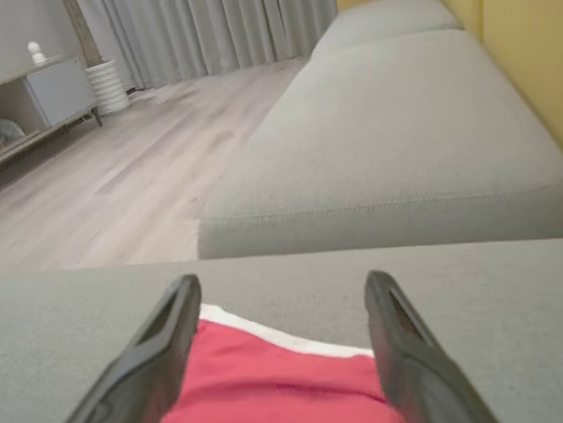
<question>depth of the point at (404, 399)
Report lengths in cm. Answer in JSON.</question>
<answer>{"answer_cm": 7.9}</answer>
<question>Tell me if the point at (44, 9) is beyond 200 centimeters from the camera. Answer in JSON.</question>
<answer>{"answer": true}</answer>
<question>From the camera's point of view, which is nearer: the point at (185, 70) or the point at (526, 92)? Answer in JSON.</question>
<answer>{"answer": "point at (526, 92)"}</answer>
